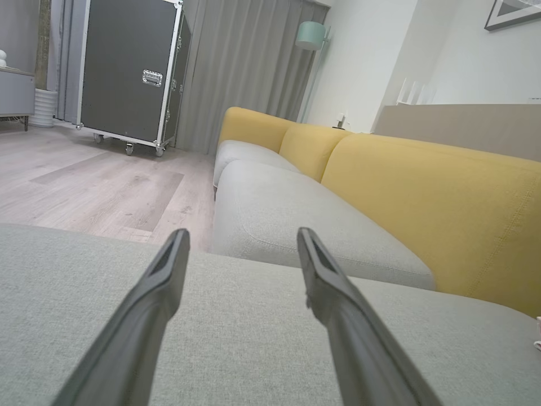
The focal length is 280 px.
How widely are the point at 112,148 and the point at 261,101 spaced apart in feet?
6.229

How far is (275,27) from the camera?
3.341m

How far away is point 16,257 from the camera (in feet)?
0.914

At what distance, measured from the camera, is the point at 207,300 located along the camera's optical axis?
0.300 m

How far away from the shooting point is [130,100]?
7.390ft

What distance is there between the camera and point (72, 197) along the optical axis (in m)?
1.269

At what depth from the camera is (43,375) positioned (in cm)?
16.7

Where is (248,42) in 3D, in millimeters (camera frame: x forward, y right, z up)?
(3325, -266, 1916)

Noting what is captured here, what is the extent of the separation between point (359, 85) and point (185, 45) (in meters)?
1.694

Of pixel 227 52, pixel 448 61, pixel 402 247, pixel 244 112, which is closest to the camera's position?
pixel 402 247

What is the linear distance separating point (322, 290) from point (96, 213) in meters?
1.393

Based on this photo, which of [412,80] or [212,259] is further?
[412,80]

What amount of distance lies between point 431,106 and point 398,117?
0.247 metres

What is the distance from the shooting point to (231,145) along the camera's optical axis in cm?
229.1

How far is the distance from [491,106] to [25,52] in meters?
3.591

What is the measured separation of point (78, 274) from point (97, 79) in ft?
8.185

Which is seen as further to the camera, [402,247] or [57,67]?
[57,67]

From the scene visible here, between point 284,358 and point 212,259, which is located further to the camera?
point 212,259

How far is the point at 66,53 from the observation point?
2.936 m

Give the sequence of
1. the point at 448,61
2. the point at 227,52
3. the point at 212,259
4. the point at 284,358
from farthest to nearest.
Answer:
the point at 227,52 → the point at 448,61 → the point at 212,259 → the point at 284,358

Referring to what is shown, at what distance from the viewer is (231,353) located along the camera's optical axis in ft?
0.782

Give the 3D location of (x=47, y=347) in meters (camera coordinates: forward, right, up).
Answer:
(0.188, -0.174, -0.113)

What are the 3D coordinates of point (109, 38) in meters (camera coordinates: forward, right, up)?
(2.084, -1.287, 1.325)
